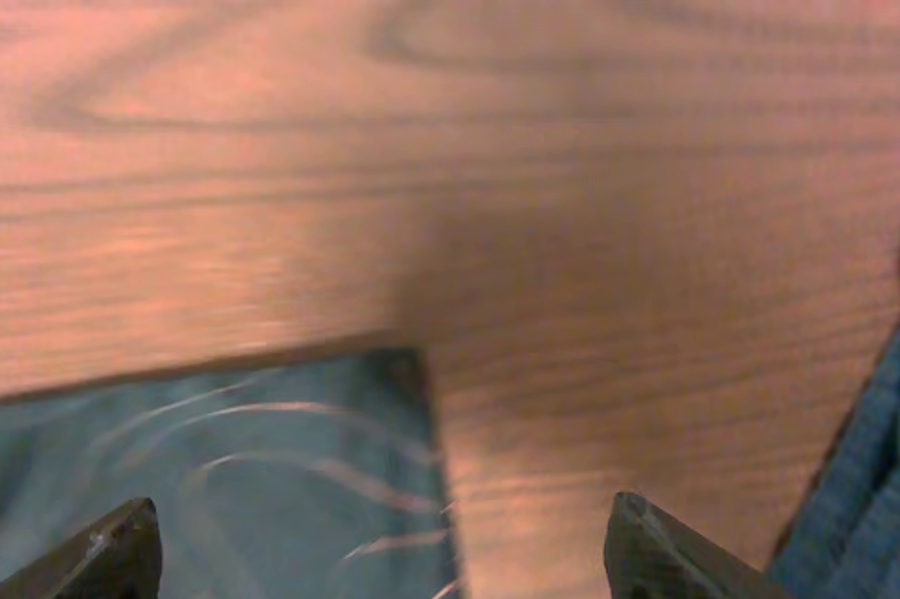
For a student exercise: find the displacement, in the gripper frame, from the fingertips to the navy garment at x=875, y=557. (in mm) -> 142 to the right, 59 down and 56 forward
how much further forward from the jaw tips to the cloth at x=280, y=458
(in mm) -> 89
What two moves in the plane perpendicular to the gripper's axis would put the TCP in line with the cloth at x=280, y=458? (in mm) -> 33 to the left and 50 down
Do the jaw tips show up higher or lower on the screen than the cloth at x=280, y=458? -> lower
